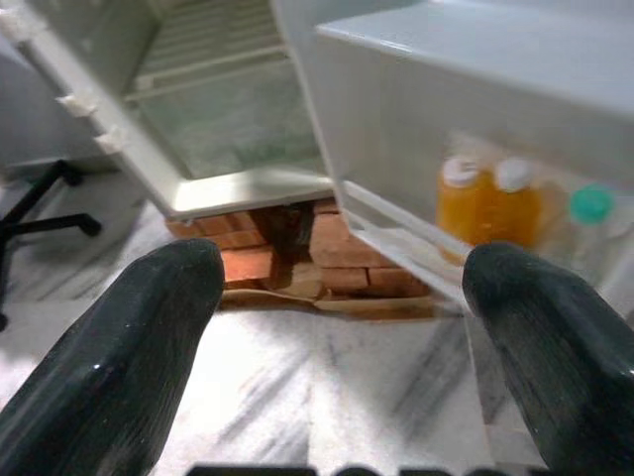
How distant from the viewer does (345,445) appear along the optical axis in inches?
29.18

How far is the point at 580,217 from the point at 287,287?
665mm

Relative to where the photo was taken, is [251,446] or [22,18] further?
[251,446]

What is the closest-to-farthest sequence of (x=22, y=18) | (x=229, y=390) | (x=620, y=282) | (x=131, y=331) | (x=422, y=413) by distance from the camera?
(x=131, y=331), (x=620, y=282), (x=22, y=18), (x=422, y=413), (x=229, y=390)

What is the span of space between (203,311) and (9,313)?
1.372 metres

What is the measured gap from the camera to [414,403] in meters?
0.757

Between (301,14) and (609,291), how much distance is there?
0.400 metres

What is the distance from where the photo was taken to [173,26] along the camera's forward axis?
78.3cm

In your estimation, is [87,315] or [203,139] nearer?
[87,315]

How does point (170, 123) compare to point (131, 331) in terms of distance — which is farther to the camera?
point (170, 123)

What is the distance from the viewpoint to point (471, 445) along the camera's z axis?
69.7 centimetres

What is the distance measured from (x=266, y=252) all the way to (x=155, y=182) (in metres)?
0.292

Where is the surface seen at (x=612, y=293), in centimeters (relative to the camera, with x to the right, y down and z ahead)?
(28.3, 5.5, 38.4)

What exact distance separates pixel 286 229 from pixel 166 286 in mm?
973

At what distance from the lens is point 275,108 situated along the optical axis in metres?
0.740

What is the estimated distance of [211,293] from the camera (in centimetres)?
9.7

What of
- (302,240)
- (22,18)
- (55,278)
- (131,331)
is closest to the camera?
(131,331)

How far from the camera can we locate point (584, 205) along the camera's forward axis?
37.5 centimetres

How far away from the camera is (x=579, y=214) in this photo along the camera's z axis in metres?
0.387

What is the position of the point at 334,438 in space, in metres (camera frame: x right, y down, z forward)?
(0.029, 0.382, 0.753)

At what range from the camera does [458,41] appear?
0.316 metres

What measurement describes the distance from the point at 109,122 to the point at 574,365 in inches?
29.99

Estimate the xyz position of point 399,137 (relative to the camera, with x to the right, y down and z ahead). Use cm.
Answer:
(9.3, -11.4, 46.5)
